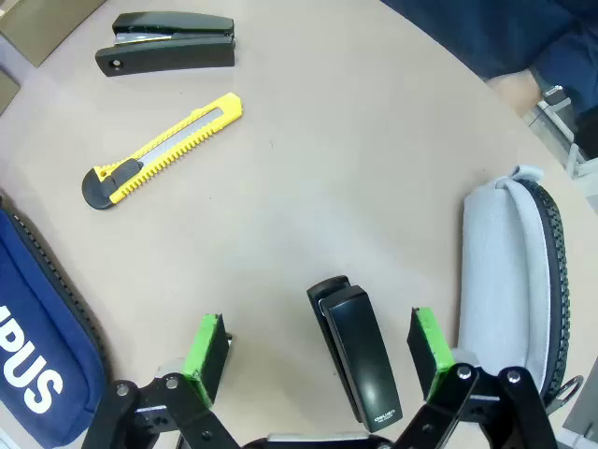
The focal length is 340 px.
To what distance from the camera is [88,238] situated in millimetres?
232

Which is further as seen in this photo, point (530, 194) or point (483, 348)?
point (483, 348)

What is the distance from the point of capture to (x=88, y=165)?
23.8cm

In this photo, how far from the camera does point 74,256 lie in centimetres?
22.9

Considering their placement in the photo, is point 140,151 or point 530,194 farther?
point 140,151

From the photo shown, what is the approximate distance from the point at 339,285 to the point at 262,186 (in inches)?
3.73

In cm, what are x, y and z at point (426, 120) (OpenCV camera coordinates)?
(11.5, -9.9, 27.9)

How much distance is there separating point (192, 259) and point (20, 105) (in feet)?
0.806

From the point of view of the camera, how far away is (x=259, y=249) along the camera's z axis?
248 mm

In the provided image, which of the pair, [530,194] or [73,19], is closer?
[530,194]

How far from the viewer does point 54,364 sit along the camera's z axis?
0.176 meters

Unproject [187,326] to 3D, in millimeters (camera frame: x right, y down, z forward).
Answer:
(-84, 73, 235)

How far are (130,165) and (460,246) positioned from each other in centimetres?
27.9

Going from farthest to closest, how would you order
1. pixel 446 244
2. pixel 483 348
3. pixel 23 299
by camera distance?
pixel 446 244 → pixel 483 348 → pixel 23 299

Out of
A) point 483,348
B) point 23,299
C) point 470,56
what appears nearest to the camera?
point 23,299

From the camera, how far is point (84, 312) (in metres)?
0.221

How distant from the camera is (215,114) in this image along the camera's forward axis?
25.0 cm

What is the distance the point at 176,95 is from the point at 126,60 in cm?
5.7

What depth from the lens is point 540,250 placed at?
192 millimetres

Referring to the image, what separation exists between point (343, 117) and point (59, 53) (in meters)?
0.293

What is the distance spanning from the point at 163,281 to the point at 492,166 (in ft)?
1.011

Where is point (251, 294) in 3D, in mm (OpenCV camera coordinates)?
(-35, 48, 243)

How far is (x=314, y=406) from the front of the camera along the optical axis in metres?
0.238
